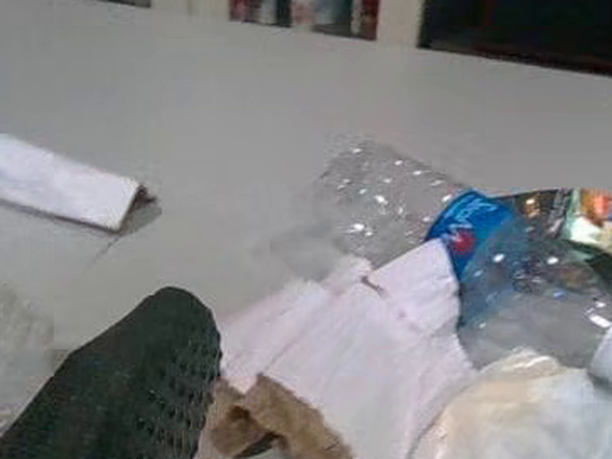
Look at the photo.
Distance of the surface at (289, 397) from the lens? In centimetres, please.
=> 20.7 centimetres.
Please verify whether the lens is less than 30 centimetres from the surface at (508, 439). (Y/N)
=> Y.
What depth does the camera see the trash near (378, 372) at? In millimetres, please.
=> 224 millimetres.
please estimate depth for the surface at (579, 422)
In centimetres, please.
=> 19.2 centimetres.
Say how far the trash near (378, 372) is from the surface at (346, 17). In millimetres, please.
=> 1025 millimetres.
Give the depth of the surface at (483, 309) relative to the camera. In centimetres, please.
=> 25.9 centimetres.
